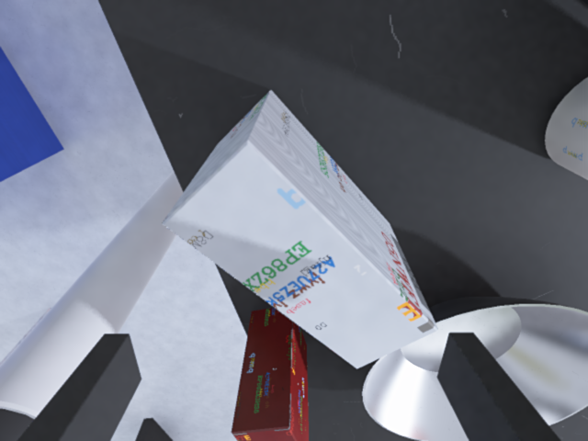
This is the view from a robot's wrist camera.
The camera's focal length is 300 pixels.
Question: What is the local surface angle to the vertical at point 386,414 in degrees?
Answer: Roughly 36 degrees.

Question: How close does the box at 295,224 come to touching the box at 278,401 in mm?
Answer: Roughly 57mm.

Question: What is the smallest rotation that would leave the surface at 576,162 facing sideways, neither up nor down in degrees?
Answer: Roughly 1 degree.

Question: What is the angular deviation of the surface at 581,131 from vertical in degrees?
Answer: Roughly 0 degrees.

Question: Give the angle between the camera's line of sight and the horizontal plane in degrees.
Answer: Roughly 58 degrees.

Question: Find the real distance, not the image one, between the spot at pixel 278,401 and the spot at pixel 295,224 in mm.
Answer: Roughly 130mm.

